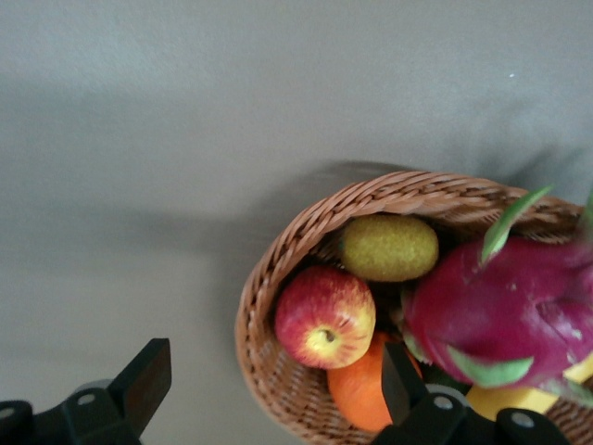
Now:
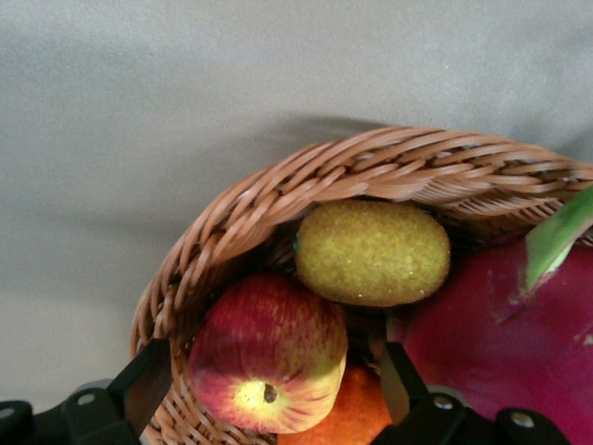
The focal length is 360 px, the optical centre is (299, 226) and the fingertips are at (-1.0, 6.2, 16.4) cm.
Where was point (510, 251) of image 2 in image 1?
[474, 243]
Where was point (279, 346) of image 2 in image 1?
[336, 304]
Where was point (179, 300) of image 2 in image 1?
[273, 280]
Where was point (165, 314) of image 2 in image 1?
[264, 289]
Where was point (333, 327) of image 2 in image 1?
[366, 295]
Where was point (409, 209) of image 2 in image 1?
[411, 219]
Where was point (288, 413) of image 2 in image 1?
[341, 350]
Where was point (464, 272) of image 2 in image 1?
[447, 258]
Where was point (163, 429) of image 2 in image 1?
[256, 370]
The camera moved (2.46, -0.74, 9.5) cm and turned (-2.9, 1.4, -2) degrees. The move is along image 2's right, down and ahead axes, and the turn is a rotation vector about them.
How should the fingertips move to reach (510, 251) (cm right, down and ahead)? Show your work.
In image 1: (474, 243)
Lens distortion: small
With the camera's turn undone = (474, 243) rotated by (2.9, -1.4, 2) degrees = (463, 231)
Shift in x = 463 − 510 = -47 px
Pixels from centre = 463 − 299 = 164 px
Depth = (focal length × move right − pixels from centre × move ahead) / shift = (360 × 2.46 − 164 × 9.5) / (-47) = (885.6 − 1558) / (-47) = -672.4 / (-47) = 14.3 cm
Right of the camera = (x − centre x) × depth / focal length = (510 − 299) × 14.3 / 360 = 8.4 cm
Down from the camera = (y − centre y) × depth / focal length = (251 − 226) × 14.3 / 360 = 1.0 cm
From the fingertips = (right, down, depth) − fingertips = (8.4, 1.0, 14.3) − (-1.0, 6.2, 16.4) = (9.4, -5.2, -2.1) cm
Between the fingers? no
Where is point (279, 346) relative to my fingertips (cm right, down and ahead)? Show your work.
In image 1: (336, 304)
Lens distortion: small
With the camera's turn undone = (336, 304) rotated by (2.9, -1.4, 2) degrees = (324, 286)
Shift in y = 286 − 346 = -60 px
Pixels from centre = 286 − 226 = 60 px
Depth = (focal length × move down − pixels from centre × move ahead) / shift = (360 × (-0.74) − 60 × 9.5) / (-60) = (-266.4 − 570) / (-60) = -836.4 / (-60) = 13.9 cm
Right of the camera = (x − centre x) × depth / focal length = (279 − 299) × 13.9 / 360 = -0.8 cm
Down from the camera = (y − centre y) × depth / focal length = (346 − 226) × 13.9 / 360 = 4.6 cm
From the fingertips = (right, down, depth) − fingertips = (-0.8, 4.6, 13.9) − (-1.0, 6.2, 16.4) = (0.2, -1.6, -2.5) cm
Between the fingers? maybe
